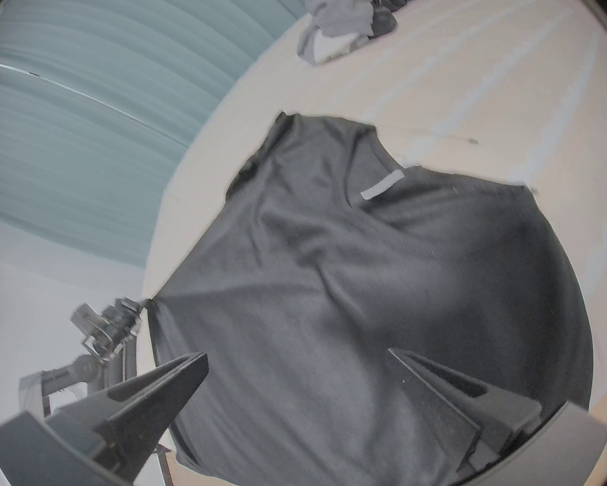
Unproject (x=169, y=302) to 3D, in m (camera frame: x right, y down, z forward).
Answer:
(-0.314, 0.136, 0.381)

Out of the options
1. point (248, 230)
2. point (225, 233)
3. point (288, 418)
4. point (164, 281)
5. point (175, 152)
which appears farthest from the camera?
point (175, 152)

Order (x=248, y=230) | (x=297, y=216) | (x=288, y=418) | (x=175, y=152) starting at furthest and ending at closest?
(x=175, y=152) > (x=248, y=230) > (x=297, y=216) > (x=288, y=418)

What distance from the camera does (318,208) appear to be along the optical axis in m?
0.186

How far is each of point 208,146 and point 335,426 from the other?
791mm

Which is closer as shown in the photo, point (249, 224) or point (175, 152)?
point (249, 224)

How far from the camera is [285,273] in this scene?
7.29 inches

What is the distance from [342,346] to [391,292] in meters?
0.053

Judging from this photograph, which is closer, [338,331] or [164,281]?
[338,331]

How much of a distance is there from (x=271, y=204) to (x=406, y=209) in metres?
0.149

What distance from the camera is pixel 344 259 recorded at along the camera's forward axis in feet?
0.503

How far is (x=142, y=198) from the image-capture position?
1.382 m

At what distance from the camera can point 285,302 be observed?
0.174 metres

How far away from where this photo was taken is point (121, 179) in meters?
1.173

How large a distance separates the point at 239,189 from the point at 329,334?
0.824 ft

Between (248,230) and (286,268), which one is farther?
(248,230)

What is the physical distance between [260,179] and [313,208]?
0.110 metres

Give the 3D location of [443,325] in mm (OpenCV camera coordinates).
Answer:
(84, 47, 94)

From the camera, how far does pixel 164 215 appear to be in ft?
2.694

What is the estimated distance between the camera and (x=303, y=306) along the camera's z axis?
6.34 inches

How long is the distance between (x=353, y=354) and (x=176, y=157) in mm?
1723

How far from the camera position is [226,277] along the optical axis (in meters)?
0.246

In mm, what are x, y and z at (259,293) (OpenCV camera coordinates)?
(-47, 54, 199)
